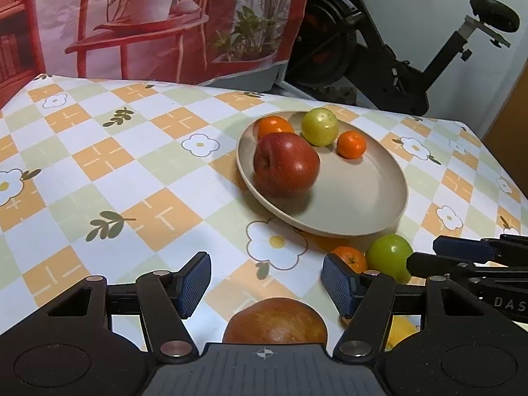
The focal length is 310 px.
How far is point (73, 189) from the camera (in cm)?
26.5
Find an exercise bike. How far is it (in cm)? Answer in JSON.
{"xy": [327, 52], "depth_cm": 128.0}
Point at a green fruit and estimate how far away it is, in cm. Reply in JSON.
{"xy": [320, 127], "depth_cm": 35.8}
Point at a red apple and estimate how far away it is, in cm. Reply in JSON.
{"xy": [286, 162], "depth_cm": 26.8}
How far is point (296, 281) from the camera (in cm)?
24.8
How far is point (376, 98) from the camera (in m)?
1.273
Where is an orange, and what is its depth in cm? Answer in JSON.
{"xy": [351, 144], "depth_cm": 36.3}
